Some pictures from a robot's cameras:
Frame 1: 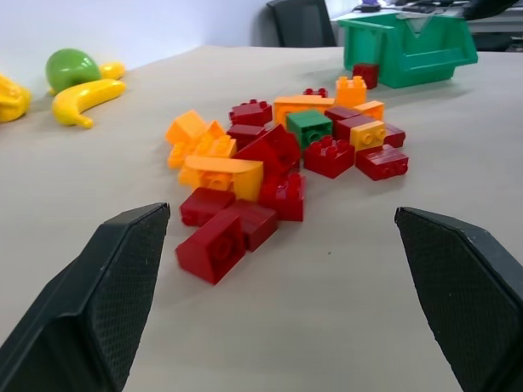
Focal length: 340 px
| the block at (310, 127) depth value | 28.4 cm |
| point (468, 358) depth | 6.9 cm |
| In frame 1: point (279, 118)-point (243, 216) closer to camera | point (243, 216) |
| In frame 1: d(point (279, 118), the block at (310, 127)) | 6.6 cm |
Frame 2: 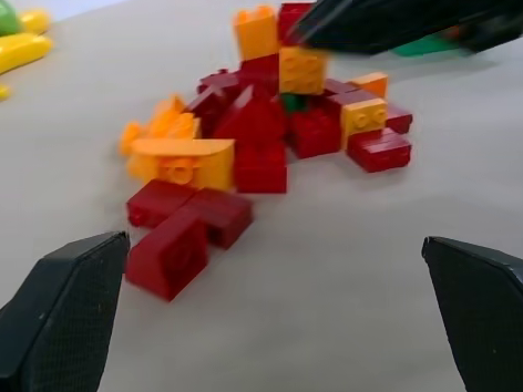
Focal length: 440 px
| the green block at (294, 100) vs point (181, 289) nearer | point (181, 289) |
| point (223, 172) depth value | 24.8 cm |
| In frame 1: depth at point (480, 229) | 7.6 cm |
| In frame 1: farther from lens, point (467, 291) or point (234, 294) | point (234, 294) |
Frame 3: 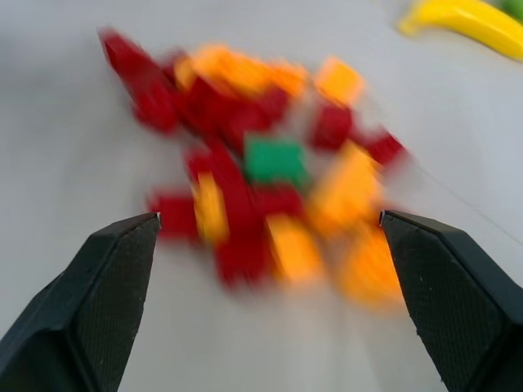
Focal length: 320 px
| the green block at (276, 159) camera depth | 20.9 cm |
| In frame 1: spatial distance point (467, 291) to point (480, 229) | 1.6 cm |
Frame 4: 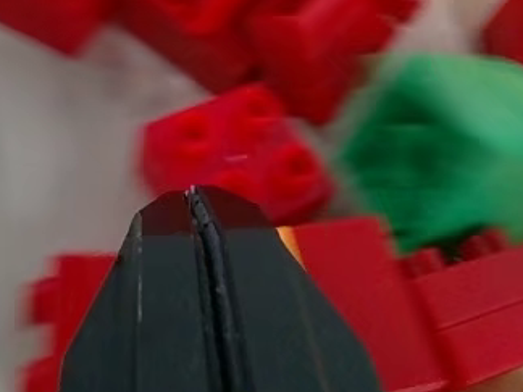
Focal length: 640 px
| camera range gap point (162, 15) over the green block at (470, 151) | 2.5 cm |
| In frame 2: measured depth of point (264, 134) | 27.3 cm |
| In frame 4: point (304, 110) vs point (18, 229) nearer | point (18, 229) |
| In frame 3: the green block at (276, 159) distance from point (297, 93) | 9.3 cm |
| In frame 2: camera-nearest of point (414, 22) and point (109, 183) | point (414, 22) |
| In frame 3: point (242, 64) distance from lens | 26.4 cm |
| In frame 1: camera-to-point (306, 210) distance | 24.1 cm |
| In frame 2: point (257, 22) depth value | 30.0 cm |
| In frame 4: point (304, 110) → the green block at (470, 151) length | 4.4 cm |
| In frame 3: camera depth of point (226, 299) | 18.7 cm |
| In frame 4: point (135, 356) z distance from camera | 6.3 cm |
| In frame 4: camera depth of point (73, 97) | 14.9 cm |
